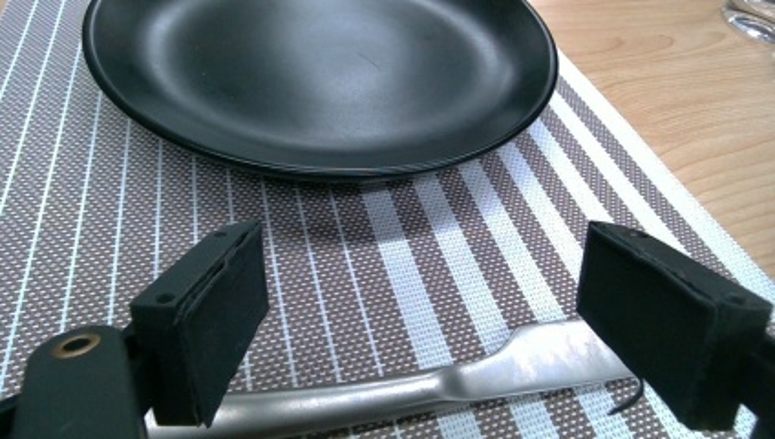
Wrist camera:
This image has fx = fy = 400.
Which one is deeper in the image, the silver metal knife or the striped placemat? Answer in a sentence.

The striped placemat is the farther one.

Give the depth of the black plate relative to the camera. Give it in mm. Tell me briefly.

About 183 millimetres from the camera.

